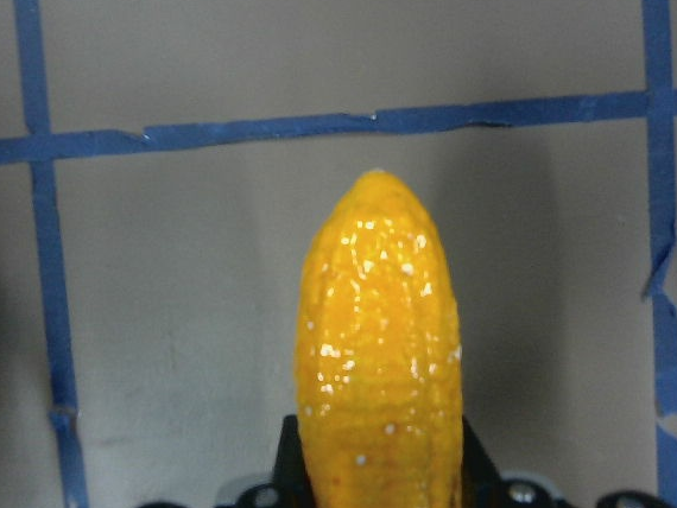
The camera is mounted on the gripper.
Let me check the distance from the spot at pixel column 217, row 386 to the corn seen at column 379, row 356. 10.3 cm
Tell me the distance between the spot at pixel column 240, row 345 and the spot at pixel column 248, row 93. 9.7 cm
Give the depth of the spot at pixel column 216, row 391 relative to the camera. 21.7 cm
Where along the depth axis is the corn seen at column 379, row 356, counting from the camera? 13.6 cm
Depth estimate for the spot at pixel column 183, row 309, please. 21.4 cm
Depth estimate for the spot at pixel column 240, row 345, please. 21.5 cm
